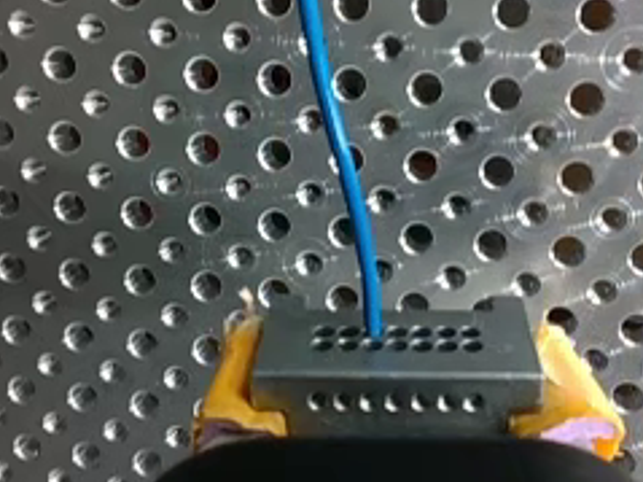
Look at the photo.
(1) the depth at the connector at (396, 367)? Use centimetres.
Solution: I'd say 11.3 cm.
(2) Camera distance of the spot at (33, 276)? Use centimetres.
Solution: Its depth is about 24.9 cm.
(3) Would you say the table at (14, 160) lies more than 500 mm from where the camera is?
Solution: No.
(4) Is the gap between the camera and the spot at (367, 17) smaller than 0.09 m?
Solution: No.
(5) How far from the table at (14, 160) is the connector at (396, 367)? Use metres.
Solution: 0.165 m or so.
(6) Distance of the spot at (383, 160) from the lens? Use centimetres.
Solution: The spot at (383, 160) sits about 21.5 cm away.
